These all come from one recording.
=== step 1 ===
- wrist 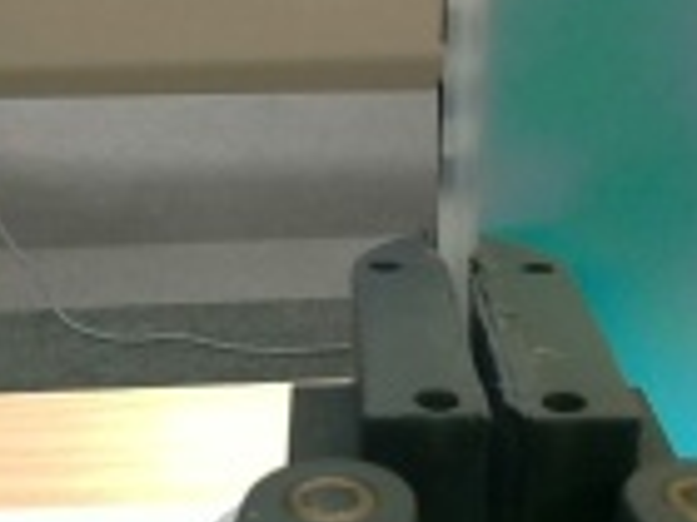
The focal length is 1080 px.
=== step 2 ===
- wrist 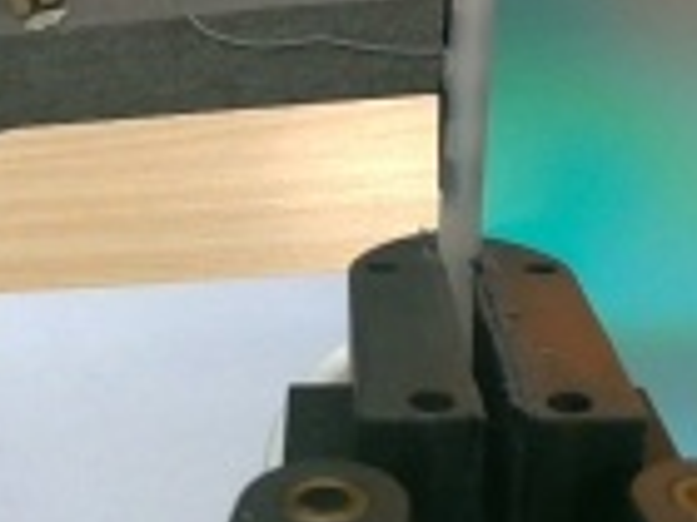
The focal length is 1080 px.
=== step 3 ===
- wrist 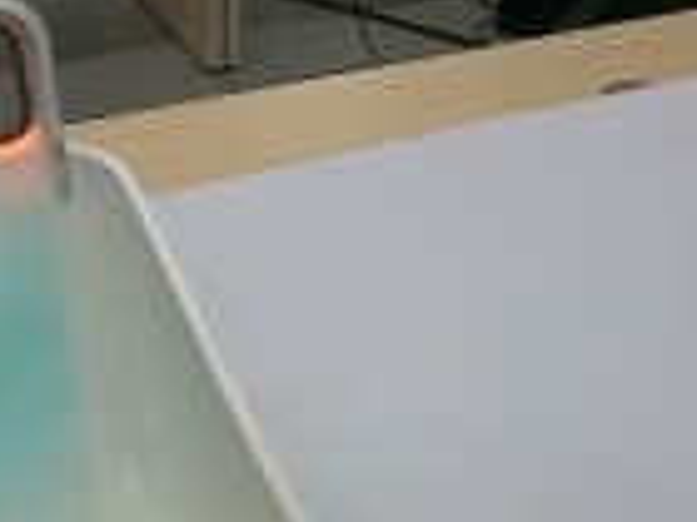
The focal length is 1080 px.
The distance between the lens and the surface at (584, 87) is 0.6 m.
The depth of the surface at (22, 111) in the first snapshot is 2.4 m.
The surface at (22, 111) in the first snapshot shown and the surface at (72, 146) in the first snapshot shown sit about 0.2 m from each other.
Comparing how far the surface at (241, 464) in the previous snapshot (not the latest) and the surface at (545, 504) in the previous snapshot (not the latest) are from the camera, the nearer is the surface at (545, 504) in the previous snapshot (not the latest).
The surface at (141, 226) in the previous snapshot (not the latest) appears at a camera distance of 0.3 m.
